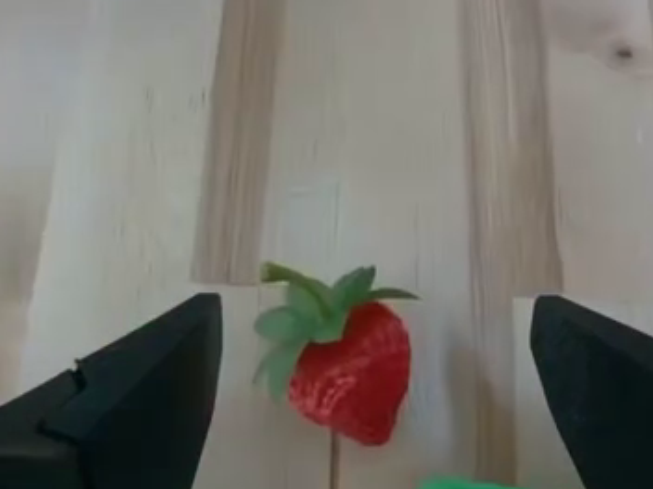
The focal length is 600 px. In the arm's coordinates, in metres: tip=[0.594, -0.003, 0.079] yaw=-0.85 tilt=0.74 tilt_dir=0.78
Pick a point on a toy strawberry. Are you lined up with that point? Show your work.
Toy strawberry: at (351, 371)
Going straight down, the gripper lands at: (377, 346)
Error right in the image ≈ -0.006 m
Error up in the image ≈ -0.005 m
Image right, in the arm's axes = (cos(yaw), sin(yaw)) = (cos(-0.85), sin(-0.85)) = (0.660, -0.751)
Image up, in the arm's axes = (-sin(yaw), cos(yaw)) = (0.751, 0.660)
Move = error right × image right + error up × image up = -0.006 × (0.660, -0.751) + (-0.005) × (0.751, 0.660) = (-0.008, 0.001) m
Goal = tip + move = (0.594, -0.003) + (-0.008, 0.001) = (0.586, -0.002) m
Length of the move = √((-0.008)² + 0.001²) = 0.008 m
Lined up (within 0.02 m)? 0.008 < 0.02, so yes
